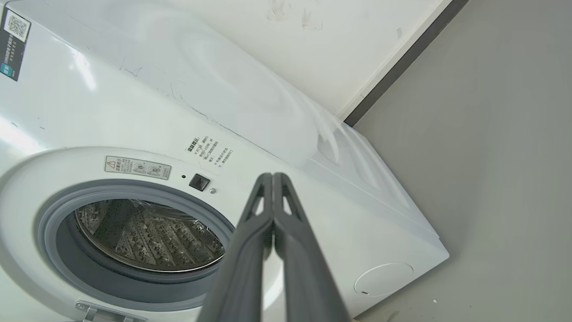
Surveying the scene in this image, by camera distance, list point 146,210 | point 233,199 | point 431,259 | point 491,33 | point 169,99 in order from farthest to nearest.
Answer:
point 146,210
point 491,33
point 431,259
point 233,199
point 169,99

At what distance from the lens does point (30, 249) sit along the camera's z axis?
0.404 metres

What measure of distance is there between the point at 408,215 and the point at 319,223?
0.220 m

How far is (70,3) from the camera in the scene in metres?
0.289

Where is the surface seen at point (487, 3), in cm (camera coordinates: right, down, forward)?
(56.5, -44.3, 75.7)

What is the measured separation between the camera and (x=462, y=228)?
53.3 centimetres

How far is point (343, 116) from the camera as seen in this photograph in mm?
994

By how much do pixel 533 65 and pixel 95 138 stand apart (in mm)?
813

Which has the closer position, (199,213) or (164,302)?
(199,213)

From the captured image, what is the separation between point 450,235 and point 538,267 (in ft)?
0.487

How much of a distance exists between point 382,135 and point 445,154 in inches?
9.42

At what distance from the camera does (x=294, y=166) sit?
35.0 cm

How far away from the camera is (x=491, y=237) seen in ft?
1.587

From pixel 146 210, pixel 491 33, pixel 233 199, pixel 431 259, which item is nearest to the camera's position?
pixel 233 199

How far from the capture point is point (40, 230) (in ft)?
1.257

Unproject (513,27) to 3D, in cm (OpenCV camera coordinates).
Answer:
(55.0, -32.3, 65.3)

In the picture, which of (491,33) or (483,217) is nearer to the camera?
(483,217)

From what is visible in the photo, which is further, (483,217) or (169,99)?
(483,217)

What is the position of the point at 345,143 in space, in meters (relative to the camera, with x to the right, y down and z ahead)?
(0.147, -0.043, 0.664)

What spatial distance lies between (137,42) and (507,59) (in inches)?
30.21

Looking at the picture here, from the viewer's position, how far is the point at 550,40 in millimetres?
562

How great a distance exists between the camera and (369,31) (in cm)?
84.2

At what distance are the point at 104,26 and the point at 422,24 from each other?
0.869 meters
